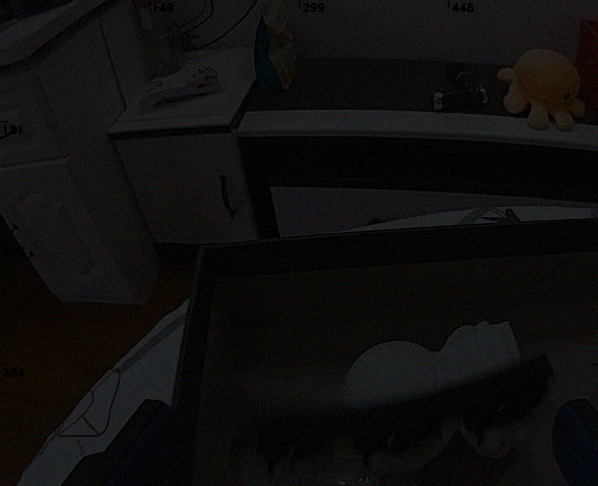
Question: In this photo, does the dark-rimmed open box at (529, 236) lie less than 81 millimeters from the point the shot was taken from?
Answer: no

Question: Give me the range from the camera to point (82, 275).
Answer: 1137 millimeters

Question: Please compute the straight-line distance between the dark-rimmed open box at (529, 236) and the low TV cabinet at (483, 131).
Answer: 773 millimeters

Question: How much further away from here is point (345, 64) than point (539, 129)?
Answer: 280 millimeters

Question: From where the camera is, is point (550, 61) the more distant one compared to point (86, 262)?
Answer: no

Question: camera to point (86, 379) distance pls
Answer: 1061 millimeters

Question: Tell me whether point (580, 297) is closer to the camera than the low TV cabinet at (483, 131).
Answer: yes

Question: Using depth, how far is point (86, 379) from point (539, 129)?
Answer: 1173 millimeters

